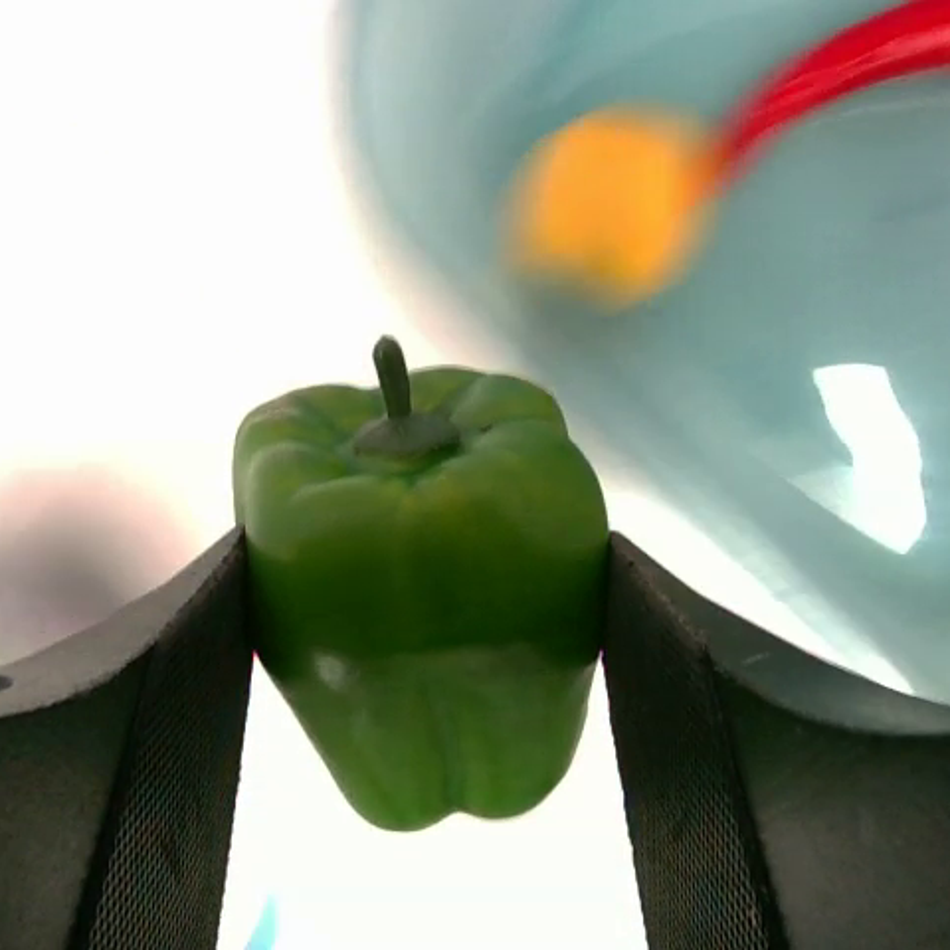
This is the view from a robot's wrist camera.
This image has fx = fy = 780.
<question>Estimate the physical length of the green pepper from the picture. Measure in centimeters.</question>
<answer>My estimate is 8.5 centimeters.</answer>
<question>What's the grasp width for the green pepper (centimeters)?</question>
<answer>Looks like 5.7 centimeters.</answer>
